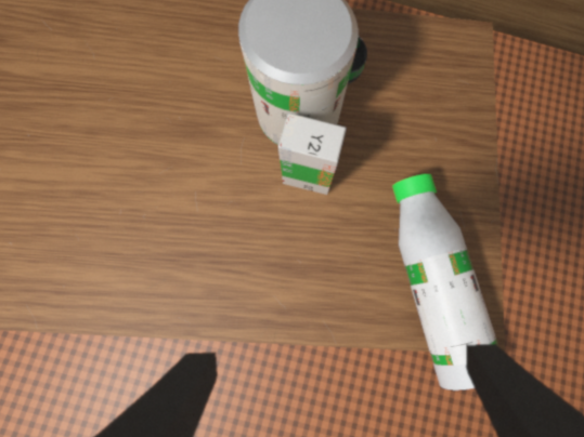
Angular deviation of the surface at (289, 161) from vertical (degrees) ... 0
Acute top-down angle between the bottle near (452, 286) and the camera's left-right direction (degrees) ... 76
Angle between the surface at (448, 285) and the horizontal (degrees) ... 12
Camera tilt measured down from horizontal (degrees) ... 81
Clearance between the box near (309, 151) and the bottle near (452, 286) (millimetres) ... 46
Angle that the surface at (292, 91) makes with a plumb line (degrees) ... 0
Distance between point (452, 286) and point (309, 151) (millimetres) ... 131
